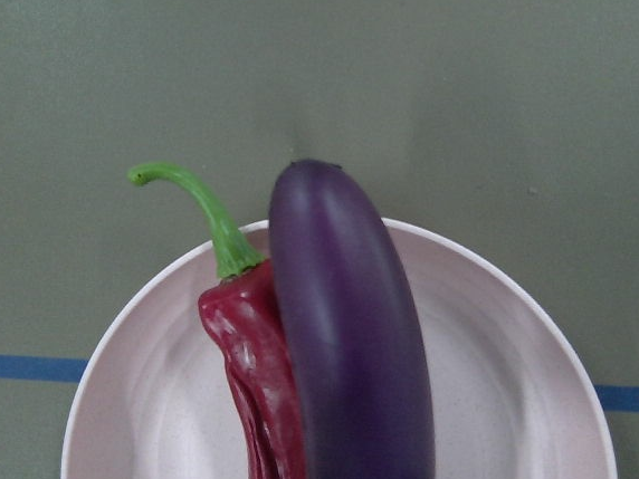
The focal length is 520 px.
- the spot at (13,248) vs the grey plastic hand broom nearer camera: No grey plastic hand broom visible.
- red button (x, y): Red button not visible.
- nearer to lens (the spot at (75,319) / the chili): The chili.
